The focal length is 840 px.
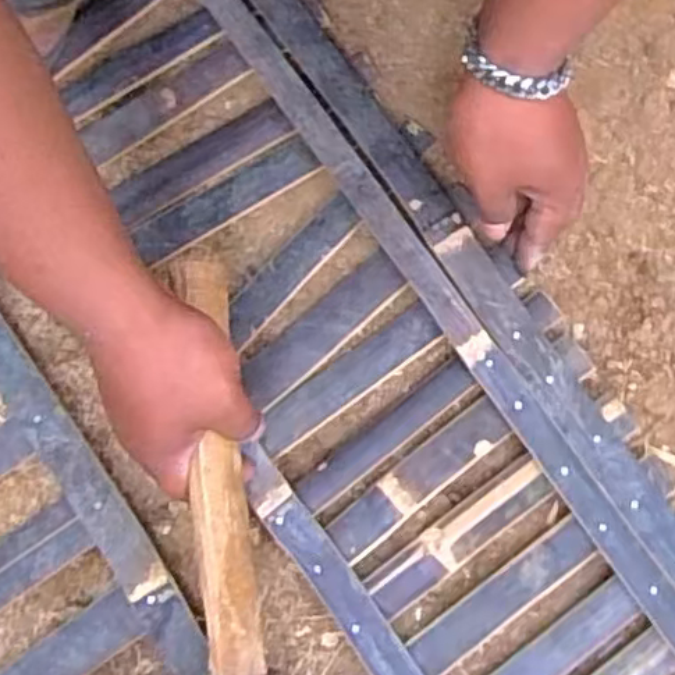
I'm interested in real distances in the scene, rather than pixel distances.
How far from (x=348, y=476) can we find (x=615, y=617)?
0.605ft

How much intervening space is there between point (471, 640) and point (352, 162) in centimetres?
30.8

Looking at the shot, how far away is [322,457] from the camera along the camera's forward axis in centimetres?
54.8

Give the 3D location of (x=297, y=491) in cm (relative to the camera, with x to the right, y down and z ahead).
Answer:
(-2.3, 9.6, 53.7)

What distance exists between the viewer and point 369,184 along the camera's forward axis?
53.5cm

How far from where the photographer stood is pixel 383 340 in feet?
1.790

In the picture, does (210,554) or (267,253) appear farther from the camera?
(267,253)

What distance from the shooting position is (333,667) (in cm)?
53.4

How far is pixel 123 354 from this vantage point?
16.59 inches

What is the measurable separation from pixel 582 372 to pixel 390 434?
129 millimetres

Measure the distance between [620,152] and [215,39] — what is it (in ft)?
0.939

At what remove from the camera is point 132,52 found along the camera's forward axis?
22.53 inches

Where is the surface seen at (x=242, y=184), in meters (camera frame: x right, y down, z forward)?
(-0.061, -0.103, 0.560)

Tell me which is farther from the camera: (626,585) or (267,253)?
(267,253)

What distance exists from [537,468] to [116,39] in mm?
398

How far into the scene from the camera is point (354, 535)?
525mm

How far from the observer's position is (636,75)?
1.836 ft

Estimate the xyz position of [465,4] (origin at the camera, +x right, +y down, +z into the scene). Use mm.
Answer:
(91, -234, 570)

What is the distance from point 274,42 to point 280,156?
7.4 cm

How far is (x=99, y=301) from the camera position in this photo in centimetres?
40.4
